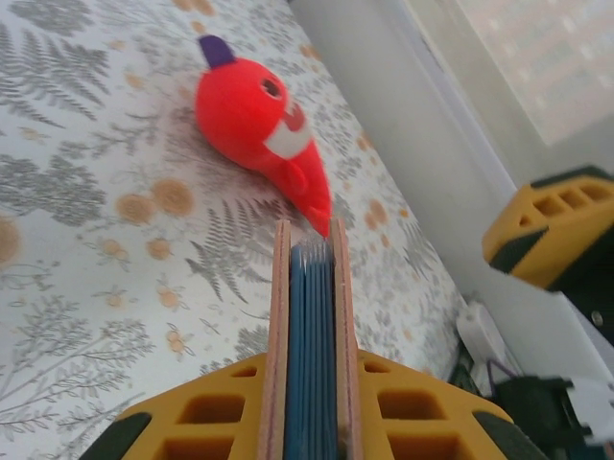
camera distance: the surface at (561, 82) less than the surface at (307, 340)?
No
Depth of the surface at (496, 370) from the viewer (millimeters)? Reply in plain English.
Its depth is about 601 mm.
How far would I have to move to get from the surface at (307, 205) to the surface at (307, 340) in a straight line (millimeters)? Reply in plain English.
Around 360 mm.
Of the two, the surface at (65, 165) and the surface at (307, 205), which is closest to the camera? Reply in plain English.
The surface at (65, 165), I think.
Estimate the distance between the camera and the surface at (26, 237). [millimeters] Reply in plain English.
Depth: 252 mm.
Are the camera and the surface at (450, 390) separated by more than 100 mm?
No
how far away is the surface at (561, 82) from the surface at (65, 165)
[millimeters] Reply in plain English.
approx 731 mm
